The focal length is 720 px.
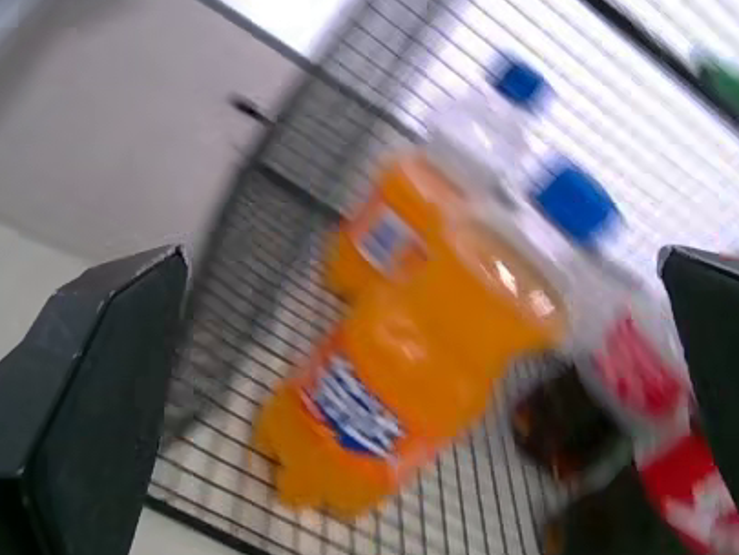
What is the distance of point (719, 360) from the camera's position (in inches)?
3.62

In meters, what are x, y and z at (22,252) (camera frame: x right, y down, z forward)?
(-0.144, -0.010, 0.297)

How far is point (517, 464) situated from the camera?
412 millimetres

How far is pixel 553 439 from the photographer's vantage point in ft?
1.333

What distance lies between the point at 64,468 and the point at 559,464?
37.2 centimetres

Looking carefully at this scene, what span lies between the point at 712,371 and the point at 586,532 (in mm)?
272

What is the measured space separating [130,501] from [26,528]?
0.018 meters

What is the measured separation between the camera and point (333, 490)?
0.887 ft

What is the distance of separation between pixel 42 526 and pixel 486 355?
0.194 metres

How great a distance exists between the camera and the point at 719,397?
92 millimetres

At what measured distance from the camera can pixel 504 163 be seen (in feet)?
1.134

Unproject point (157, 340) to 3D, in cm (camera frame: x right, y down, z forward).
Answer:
(-2.7, 0.8, 9.3)

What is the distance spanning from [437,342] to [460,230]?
0.039 metres

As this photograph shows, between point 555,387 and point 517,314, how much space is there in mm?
190

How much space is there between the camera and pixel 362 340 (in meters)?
0.254

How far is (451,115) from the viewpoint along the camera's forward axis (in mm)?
370

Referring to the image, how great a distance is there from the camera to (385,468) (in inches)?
10.25

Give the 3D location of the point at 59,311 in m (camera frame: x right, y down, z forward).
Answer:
(-0.033, 0.004, 0.077)
